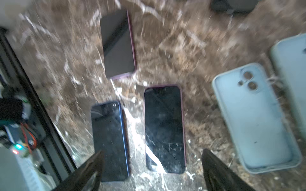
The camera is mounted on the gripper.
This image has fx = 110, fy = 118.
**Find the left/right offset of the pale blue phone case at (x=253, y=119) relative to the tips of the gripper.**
16.4 centimeters right

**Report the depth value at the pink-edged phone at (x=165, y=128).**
19.5 centimeters

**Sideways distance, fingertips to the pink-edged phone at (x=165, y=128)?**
2.3 centimeters right

